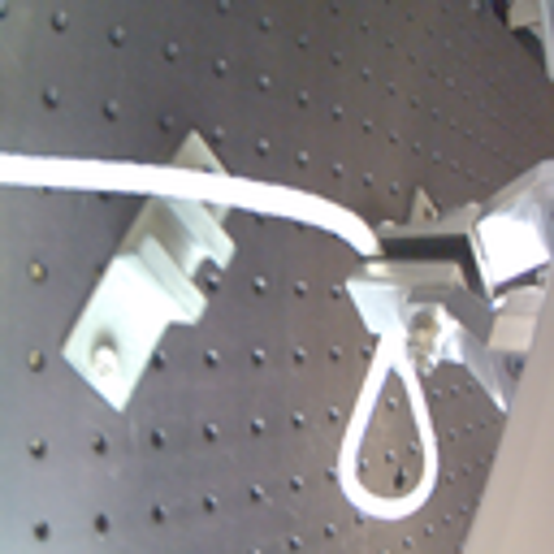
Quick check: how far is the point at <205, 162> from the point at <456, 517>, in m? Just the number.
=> 0.270
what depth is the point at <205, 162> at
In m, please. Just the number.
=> 0.192
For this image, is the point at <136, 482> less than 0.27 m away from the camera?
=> Yes
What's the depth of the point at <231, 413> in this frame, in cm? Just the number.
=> 19.9
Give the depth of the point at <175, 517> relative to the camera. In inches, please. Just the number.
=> 7.1
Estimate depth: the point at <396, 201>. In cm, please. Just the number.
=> 27.2
